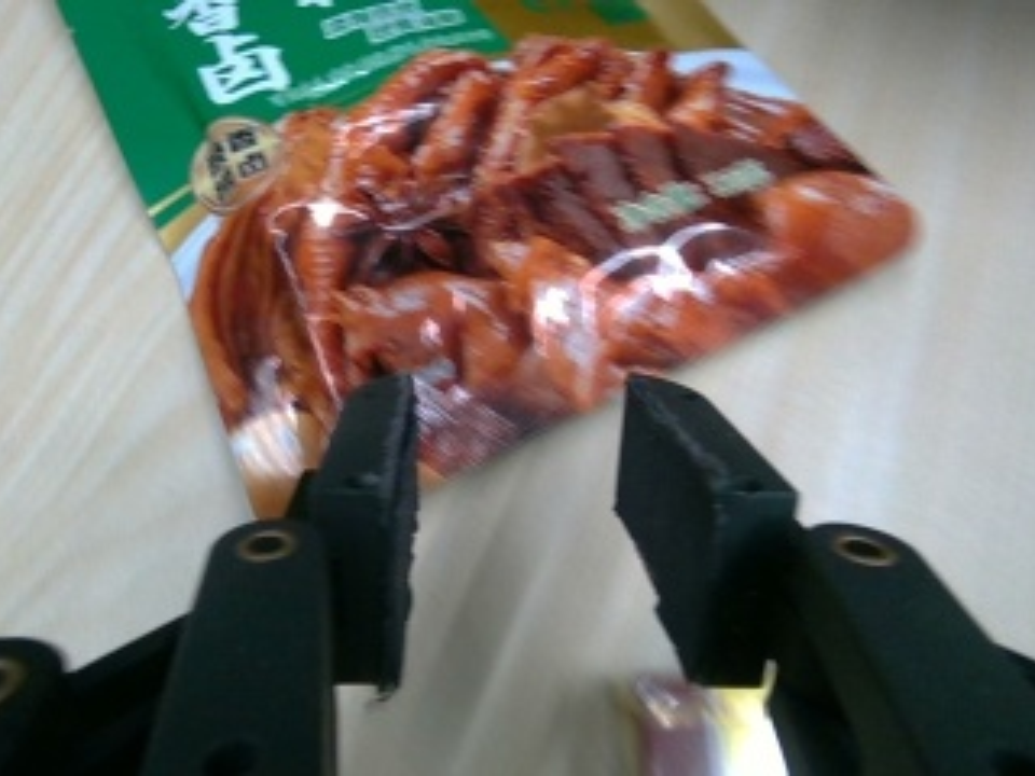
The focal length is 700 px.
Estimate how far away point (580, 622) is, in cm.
13.7
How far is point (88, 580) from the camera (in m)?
0.141
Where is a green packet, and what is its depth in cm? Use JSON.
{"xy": [496, 198], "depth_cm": 16.1}
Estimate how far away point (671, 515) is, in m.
0.085
